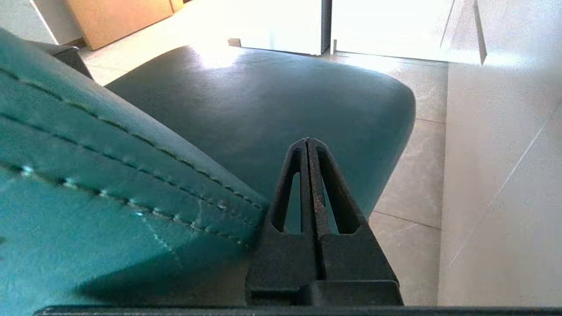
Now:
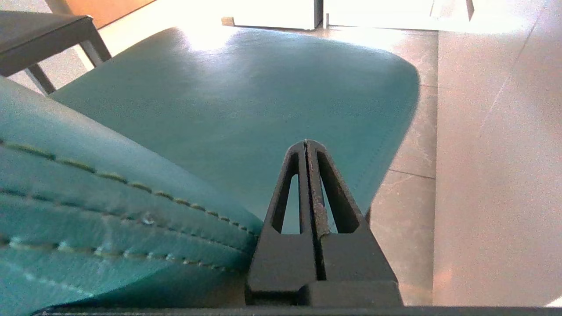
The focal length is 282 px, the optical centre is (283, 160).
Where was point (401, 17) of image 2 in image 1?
[410, 47]
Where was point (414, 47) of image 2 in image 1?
[423, 78]
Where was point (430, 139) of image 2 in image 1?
[436, 182]
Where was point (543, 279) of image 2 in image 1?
out of view
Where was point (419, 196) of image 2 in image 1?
[422, 249]
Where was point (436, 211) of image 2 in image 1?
[440, 269]
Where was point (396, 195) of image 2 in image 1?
[396, 245]
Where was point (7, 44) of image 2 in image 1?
out of view
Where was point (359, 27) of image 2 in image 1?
[367, 54]
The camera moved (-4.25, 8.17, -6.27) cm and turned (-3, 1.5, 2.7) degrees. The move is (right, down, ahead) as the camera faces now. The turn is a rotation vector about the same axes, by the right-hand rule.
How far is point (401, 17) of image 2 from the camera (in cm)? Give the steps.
Same point in image 1: (410, 47)
Lens distortion: small
Without the rotation = (410, 47) rotated by (3, -1.5, -2.7) degrees = (398, 25)
Parallax in y = 25 - 17 = 8 px, too small to triangulate
Estimated depth ~ 170.5 cm
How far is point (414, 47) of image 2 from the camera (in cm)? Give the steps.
Same point in image 1: (423, 78)
Lens distortion: small
Without the rotation = (423, 78) rotated by (3, -1.5, -2.7) degrees = (412, 56)
Parallax in y = 56 - 47 = 9 px, too small to triangulate
Estimated depth ~ 162.0 cm
